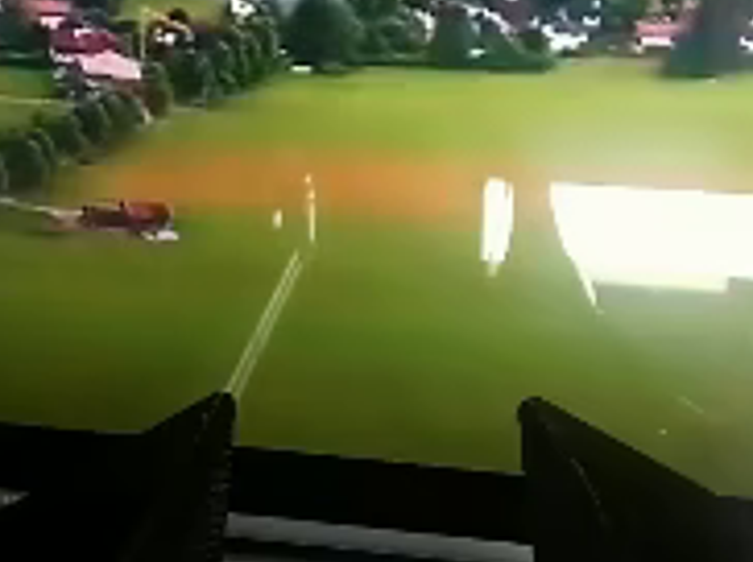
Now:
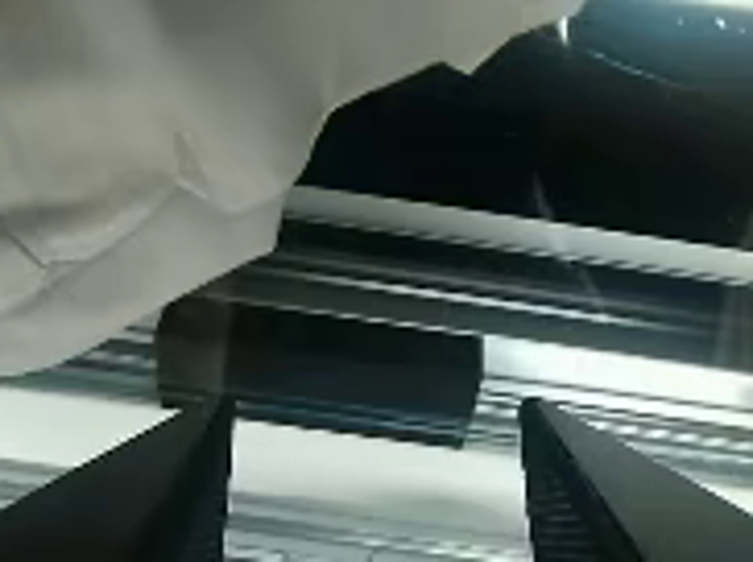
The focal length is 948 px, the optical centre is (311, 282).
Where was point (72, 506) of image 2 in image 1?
on the gripper
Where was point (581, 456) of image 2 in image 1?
on the gripper
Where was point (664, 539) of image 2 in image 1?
on the gripper
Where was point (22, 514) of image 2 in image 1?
on the gripper
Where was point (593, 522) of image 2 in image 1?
on the gripper
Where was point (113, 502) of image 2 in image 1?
on the gripper
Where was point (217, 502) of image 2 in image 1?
on the gripper
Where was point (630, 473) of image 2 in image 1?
on the gripper
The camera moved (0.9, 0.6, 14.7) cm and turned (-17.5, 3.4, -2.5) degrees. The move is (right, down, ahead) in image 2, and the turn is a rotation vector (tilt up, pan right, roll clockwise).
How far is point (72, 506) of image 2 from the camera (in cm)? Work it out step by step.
Match in image 1: it moves with the camera, so can't triangulate
Depth: about 11.6 cm
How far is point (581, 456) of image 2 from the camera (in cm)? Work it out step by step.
Match in image 1: it moves with the camera, so can't triangulate
Depth: about 13.7 cm
